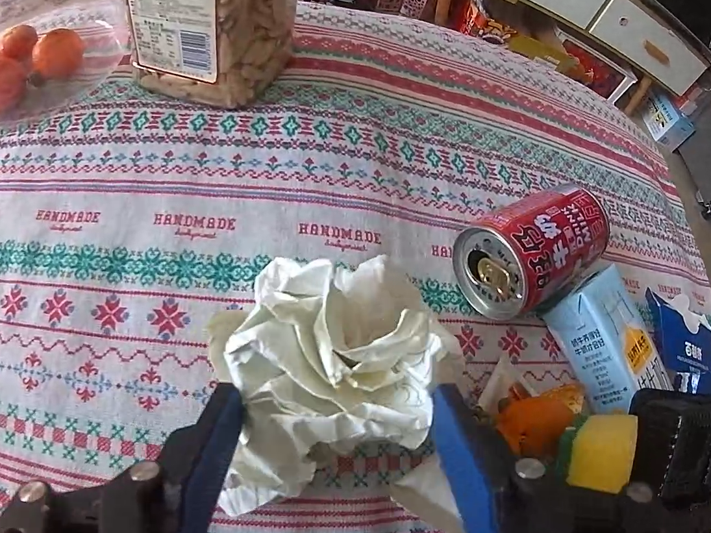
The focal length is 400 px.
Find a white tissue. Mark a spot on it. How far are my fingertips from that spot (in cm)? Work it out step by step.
Where the fingertips would meet: pixel (334, 397), depth ≈ 13.1 cm
White tissue: pixel (336, 356), depth ≈ 11.7 cm
Ahead = object depth - fingertip depth = 11.7 - 13.1 = -1.4 cm
Right of the fingertips ≈ 0.1 cm
Down from the fingertips ≈ -1.6 cm
Straight-line distance = √(ahead² + right² + down²) = √((-1.4)² + 0.1² + (-1.6)²) = 2.1 cm
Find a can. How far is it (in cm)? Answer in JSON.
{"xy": [513, 260], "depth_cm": 16.0}
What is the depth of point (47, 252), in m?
0.159
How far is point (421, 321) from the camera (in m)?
0.123
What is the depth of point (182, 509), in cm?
6.7
